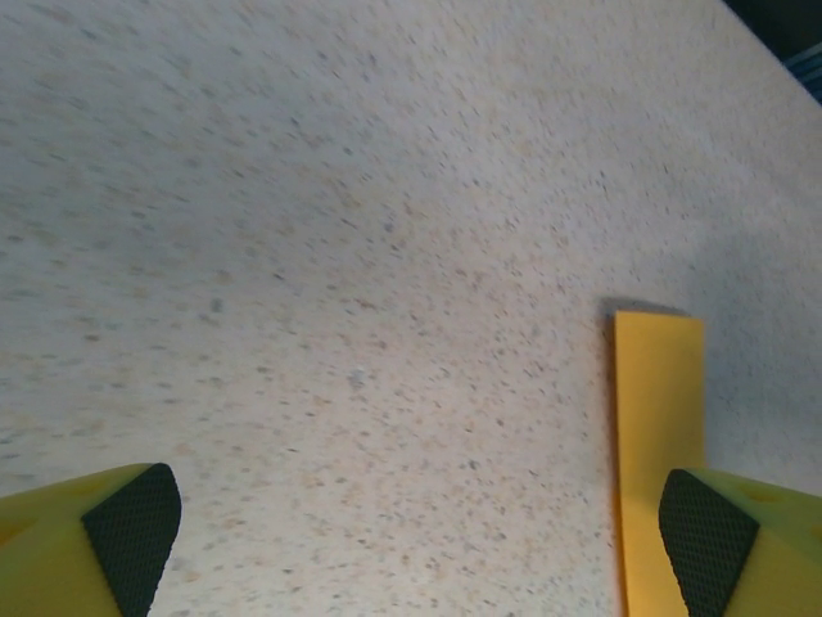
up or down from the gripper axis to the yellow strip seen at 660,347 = down
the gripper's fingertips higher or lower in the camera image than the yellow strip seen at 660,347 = lower
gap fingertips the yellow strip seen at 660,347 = 26.8 centimeters
